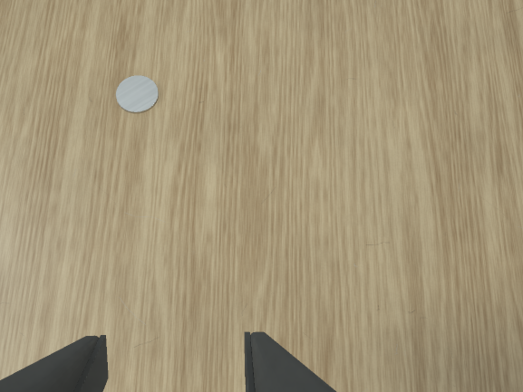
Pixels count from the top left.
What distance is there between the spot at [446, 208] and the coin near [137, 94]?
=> 15.6 centimetres
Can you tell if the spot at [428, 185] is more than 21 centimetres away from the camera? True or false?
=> true
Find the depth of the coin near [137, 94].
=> 30.2 centimetres
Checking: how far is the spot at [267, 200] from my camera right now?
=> 28.7 centimetres
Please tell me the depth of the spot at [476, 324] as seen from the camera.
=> 27.1 centimetres
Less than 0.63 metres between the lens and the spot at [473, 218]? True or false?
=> true
